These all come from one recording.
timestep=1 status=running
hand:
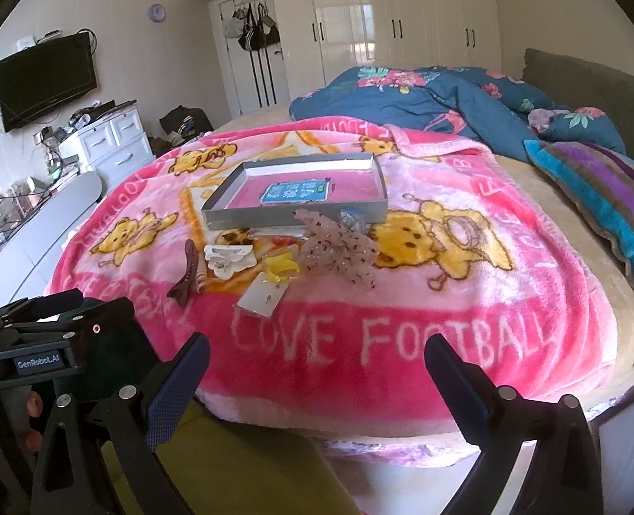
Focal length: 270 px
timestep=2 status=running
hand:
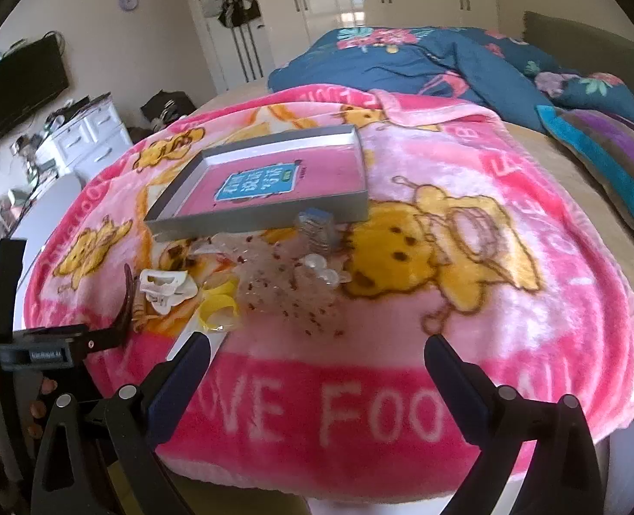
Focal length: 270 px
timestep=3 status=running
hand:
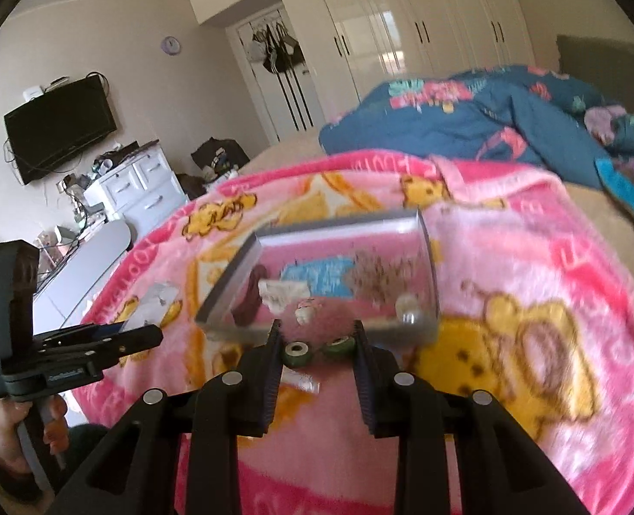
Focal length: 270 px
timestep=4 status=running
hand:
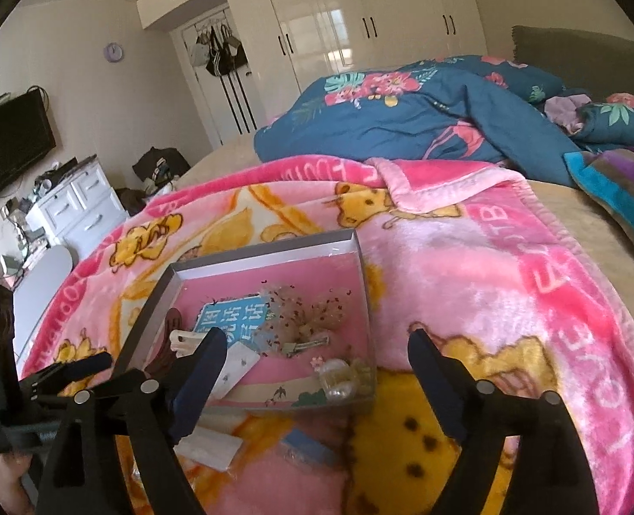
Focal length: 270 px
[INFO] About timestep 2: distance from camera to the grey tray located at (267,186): 38 cm
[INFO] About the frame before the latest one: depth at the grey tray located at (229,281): 41 cm
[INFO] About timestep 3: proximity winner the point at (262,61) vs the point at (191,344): the point at (191,344)
